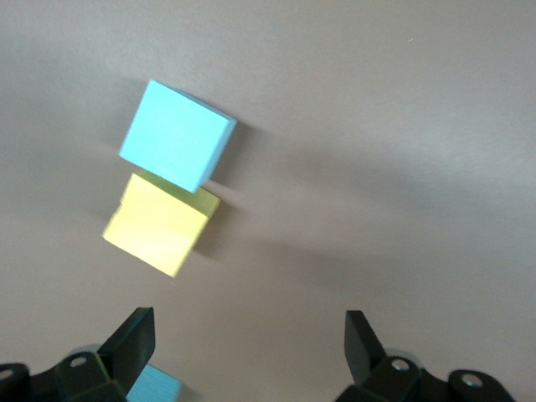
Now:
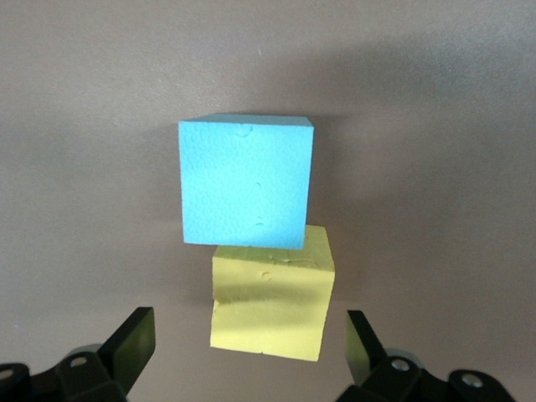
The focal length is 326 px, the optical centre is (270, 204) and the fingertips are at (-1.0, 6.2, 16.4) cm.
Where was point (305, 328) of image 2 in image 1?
[173, 249]
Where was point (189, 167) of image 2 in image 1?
[144, 109]
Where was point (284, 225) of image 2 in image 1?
[188, 172]
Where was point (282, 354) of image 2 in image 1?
[152, 263]
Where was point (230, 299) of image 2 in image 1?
[132, 206]
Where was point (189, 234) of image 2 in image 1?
[124, 151]
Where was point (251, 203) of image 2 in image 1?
[173, 149]
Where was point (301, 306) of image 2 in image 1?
[176, 231]
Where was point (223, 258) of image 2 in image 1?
[140, 177]
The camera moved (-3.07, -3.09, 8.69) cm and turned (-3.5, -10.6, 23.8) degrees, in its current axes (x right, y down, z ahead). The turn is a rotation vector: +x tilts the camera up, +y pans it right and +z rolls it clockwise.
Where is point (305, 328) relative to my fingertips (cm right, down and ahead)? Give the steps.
Match in image 1: (173, 249)
Lens distortion: small
With the camera's turn undone = (173, 249) rotated by (3.5, 10.6, -23.8) degrees = (256, 250)
Shift in y = 250 - 328 = -78 px
Pixels from centre = 250 - 204 = 46 px
Depth = (focal length * move down - pixels from centre * move ahead) / shift = (326 * (-3.09) - 46 * 8.69) / (-78) = (-1007.34 - 399.74) / (-78) = -1407.08 / (-78) = 18.0 cm
Right of the camera = (x - centre x) * depth / focal length = (305 - 270) * 18.0 / 326 = 1.9 cm
Down from the camera = (y - centre y) * depth / focal length = (328 - 204) * 18.0 / 326 = 6.8 cm
Offset = (right, down, depth) - fingertips = (1.9, 6.8, 18.0) - (-1.0, 6.2, 16.4) = (2.9, 0.6, 1.6) cm
Is that point where the fingertips would close? no
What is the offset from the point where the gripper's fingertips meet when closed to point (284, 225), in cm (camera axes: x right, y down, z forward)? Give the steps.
Match in image 1: (188, 172)
Lens distortion: small
With the camera's turn undone = (188, 172) rotated by (3.5, 10.6, -23.8) degrees = (238, 176)
Shift in y = 176 - 225 = -49 px
Pixels from centre = 176 - 204 = -28 px
Depth = (focal length * move down - pixels from centre * move ahead) / shift = (326 * (-3.09) - (-28) * 8.69) / (-49) = (-1007.34 - (-243.32)) / (-49) = -764.02 / (-49) = 15.6 cm
Right of the camera = (x - centre x) * depth / focal length = (284 - 270) * 15.6 / 326 = 0.7 cm
Down from the camera = (y - centre y) * depth / focal length = (225 - 204) * 15.6 / 326 = 1.0 cm
Offset = (right, down, depth) - fingertips = (0.7, 1.0, 15.6) - (-1.0, 6.2, 16.4) = (1.7, -5.2, -0.8) cm
Is that point where the fingertips would close? no
